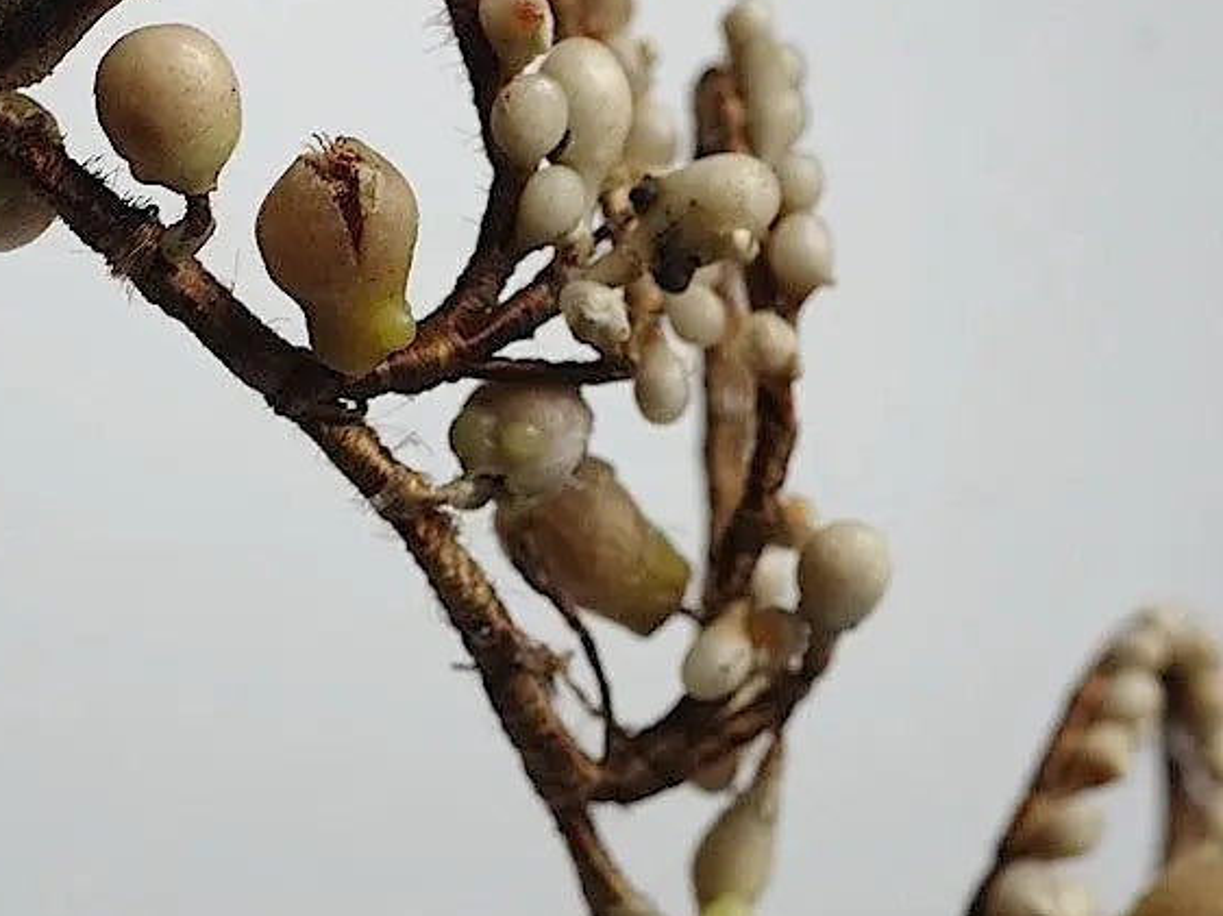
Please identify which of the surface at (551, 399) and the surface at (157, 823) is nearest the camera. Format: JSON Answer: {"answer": "surface at (551, 399)"}
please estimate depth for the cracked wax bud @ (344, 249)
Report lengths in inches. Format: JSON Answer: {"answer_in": 8.8}
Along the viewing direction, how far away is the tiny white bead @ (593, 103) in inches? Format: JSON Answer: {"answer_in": 9.1}
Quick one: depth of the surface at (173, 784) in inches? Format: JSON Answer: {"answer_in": 13.0}
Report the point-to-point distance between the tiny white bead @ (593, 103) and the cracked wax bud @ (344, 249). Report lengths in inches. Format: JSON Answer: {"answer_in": 0.7}
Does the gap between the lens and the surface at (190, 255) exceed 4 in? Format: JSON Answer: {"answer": true}
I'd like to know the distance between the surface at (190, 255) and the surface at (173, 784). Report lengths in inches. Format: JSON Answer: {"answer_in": 4.1}
